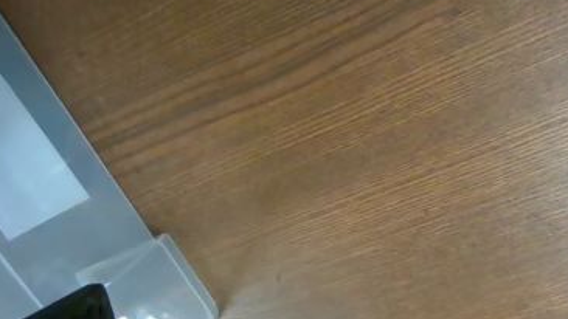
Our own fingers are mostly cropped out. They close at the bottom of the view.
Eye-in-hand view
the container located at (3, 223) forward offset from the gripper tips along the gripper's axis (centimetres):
18.7
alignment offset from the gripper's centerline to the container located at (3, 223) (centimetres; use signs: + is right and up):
[-22.2, -11.4]
